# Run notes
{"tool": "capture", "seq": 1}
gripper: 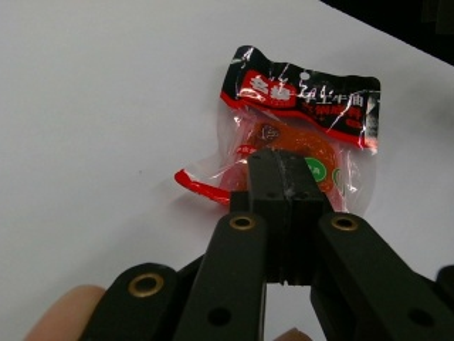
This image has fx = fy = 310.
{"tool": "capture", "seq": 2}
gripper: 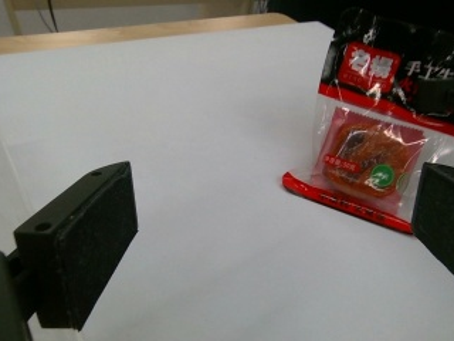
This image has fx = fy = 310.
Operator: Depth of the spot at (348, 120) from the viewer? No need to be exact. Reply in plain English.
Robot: 24 centimetres, roughly.
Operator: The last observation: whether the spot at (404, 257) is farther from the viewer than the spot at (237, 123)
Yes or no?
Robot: no
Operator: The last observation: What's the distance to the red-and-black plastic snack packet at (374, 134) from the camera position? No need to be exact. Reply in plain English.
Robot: I'd say 24 centimetres.
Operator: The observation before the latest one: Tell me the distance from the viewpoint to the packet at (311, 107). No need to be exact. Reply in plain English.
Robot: That's 23 centimetres.
